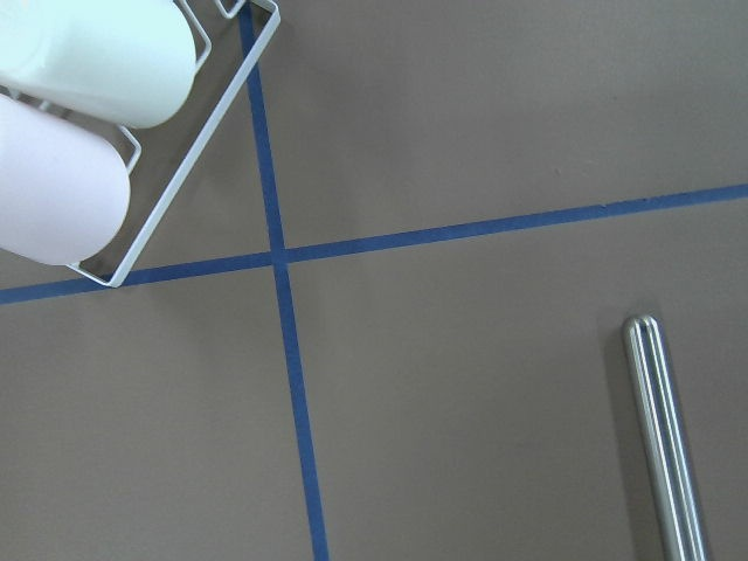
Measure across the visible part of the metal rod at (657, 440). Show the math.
Physical size: about 2.3 cm
Edges: (645, 443), (681, 436)
Apparent size = sqrt((681 - 645)^2 + (443 - 436)^2) = 37 px
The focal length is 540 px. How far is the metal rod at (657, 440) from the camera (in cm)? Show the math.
Depth = focal length * physical size / apparent size = 540 * 2.3 / 37 = 33.6 cm
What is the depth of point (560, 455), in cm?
37.1
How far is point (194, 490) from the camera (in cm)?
36.0
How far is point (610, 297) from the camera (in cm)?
38.3
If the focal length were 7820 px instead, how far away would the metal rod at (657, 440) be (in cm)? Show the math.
Depth = focal length * physical size / apparent size = 7820 * 2.3 / 37 = 486.1 cm
